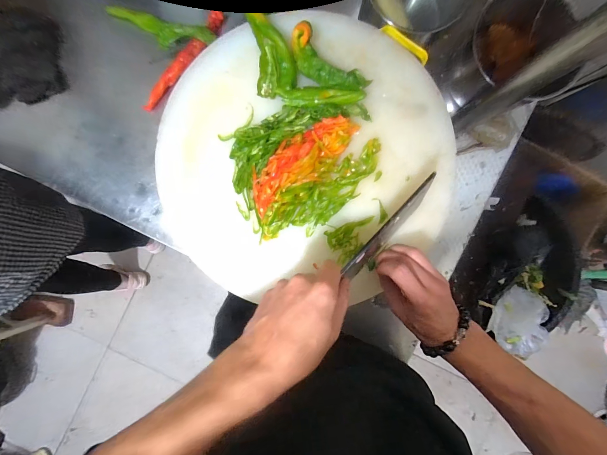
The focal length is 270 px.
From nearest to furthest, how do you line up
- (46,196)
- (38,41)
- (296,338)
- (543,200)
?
1. (296,338)
2. (38,41)
3. (46,196)
4. (543,200)

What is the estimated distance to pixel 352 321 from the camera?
58.2cm

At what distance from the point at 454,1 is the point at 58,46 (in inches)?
26.29

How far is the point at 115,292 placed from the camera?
4.223 feet

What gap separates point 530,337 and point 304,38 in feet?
2.776

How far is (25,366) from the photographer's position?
4.056ft

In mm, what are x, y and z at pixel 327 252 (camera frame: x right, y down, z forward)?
(33, 35, 375)

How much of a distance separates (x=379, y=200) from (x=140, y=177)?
41.5cm

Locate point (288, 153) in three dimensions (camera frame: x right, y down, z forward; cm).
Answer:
(-2.0, -9.8, 35.9)

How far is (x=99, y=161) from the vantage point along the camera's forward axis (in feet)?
1.598

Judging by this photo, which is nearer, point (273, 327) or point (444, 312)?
point (273, 327)

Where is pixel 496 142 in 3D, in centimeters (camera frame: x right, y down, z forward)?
(35.6, -15.8, 49.8)

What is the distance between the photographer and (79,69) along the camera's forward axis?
0.489 meters

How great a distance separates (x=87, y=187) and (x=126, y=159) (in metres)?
0.094

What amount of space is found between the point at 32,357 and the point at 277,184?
1.681 m

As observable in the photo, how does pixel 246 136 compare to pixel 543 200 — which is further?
pixel 543 200

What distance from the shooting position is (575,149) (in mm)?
732

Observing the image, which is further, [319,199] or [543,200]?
[543,200]

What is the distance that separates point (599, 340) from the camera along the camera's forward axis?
1.334 metres

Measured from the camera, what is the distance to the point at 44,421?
129.2 centimetres

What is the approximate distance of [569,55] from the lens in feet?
0.875

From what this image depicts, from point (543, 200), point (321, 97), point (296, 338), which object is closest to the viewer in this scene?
point (296, 338)

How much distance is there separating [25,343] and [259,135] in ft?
5.265
